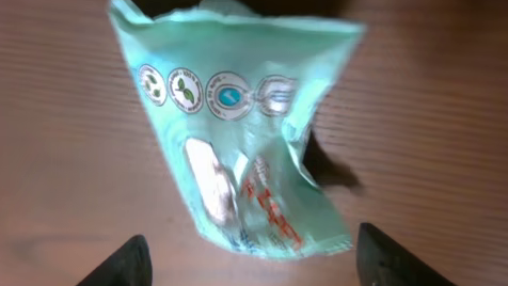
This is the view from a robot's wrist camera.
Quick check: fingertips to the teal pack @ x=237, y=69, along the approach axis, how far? ~2.8 cm
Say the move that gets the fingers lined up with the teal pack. 0.2 cm to the left / 4.5 cm up
